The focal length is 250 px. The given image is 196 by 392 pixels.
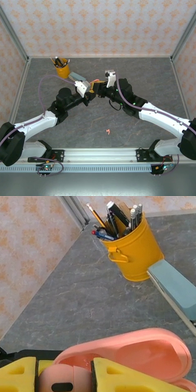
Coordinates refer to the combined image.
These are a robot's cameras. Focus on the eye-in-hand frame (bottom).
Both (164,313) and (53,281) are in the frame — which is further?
(53,281)

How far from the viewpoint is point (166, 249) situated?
533 mm

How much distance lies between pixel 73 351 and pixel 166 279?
31.8 centimetres

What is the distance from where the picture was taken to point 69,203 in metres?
0.780

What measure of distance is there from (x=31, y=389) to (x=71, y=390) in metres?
0.019

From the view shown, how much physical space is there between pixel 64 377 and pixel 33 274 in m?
0.693

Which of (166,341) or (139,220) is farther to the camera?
(139,220)

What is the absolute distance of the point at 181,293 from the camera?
0.366m

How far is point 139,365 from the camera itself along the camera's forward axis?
4.29 inches

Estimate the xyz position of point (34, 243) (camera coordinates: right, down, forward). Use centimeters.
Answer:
(-19.4, -15.3, 73.0)

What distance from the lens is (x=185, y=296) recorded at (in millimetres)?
359

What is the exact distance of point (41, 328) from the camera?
0.566m

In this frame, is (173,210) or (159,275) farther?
(173,210)

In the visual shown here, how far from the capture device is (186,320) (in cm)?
39.7

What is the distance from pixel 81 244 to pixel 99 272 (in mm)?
163

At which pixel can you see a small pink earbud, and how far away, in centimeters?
[63, 381], 8.3 centimeters

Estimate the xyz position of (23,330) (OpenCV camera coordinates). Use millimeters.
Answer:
(-184, 91, 596)

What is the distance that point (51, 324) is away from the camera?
55.9cm
